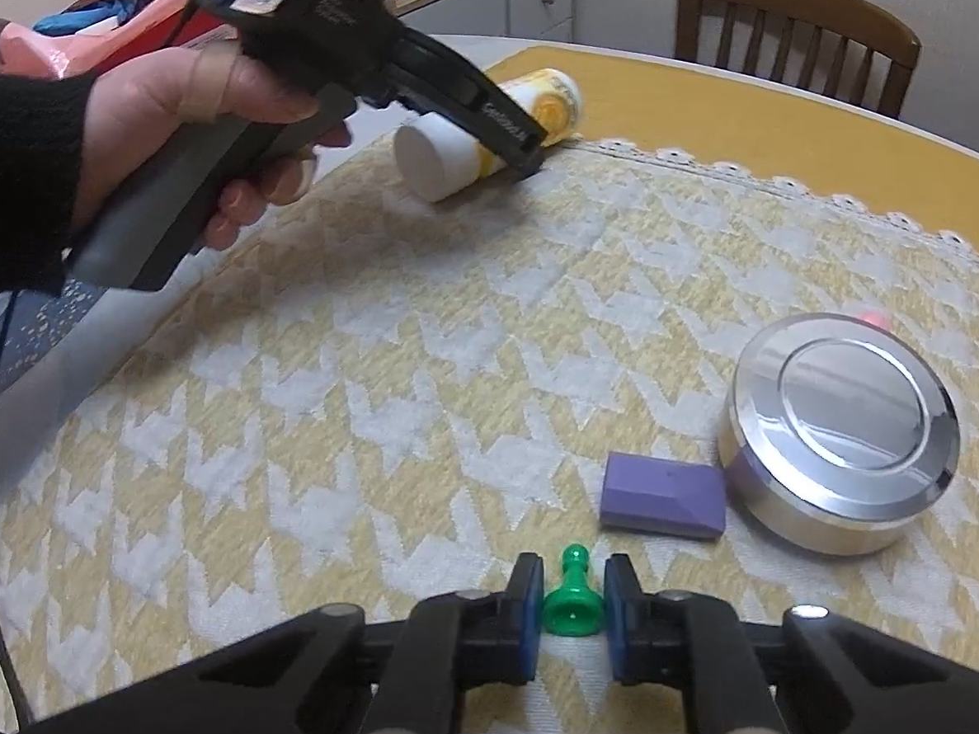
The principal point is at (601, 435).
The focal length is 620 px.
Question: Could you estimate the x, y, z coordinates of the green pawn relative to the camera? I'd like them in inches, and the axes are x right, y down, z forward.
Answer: (0.0, 1.8, 5.9)

